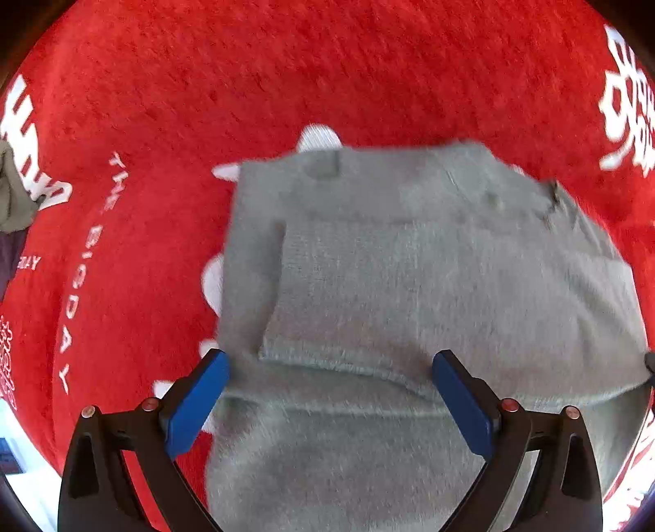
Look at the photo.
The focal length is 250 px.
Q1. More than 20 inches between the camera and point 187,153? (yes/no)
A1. No

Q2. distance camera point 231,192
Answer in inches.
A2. 7.4 inches

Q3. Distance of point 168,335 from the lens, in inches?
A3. 5.7 inches

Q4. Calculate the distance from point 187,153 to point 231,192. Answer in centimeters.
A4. 8.1 centimeters

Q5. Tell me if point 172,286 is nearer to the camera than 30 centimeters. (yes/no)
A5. Yes

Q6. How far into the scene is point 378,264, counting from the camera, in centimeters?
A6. 13.4 centimeters

